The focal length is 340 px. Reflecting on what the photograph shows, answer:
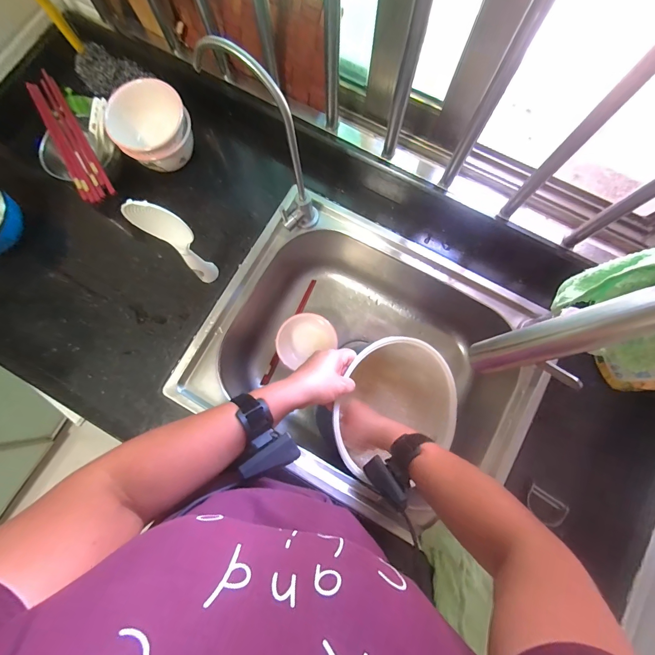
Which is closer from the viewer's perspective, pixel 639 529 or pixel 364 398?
pixel 639 529

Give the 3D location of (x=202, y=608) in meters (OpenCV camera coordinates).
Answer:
(-0.066, 0.148, 0.178)

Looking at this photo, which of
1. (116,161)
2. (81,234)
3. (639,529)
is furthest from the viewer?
(81,234)

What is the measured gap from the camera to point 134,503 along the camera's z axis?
0.308 meters

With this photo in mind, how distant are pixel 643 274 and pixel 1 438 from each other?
1.492 metres

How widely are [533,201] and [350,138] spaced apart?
310 mm

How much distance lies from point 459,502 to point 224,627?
290 mm

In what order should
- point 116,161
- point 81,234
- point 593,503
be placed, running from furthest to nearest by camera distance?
point 81,234 > point 116,161 > point 593,503

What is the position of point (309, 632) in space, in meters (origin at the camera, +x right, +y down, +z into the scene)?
(-0.010, 0.164, 0.183)

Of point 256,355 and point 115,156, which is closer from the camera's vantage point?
point 115,156

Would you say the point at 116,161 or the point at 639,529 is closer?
the point at 639,529

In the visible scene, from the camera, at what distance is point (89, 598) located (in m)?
0.178

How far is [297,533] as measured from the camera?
9.81 inches

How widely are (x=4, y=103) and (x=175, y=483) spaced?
26.71 inches

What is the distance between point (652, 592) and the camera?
381 mm

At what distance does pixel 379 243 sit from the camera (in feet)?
1.868

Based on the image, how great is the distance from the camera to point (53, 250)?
1.895 feet

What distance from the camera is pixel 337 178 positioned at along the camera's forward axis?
21.98 inches

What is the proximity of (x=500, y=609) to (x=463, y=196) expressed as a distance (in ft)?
1.641

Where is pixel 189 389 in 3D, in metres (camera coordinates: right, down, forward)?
(-0.208, 0.093, 0.509)

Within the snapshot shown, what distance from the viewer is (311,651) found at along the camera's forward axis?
6.87 inches

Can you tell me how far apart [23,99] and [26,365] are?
44.7cm

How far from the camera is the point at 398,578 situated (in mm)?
222
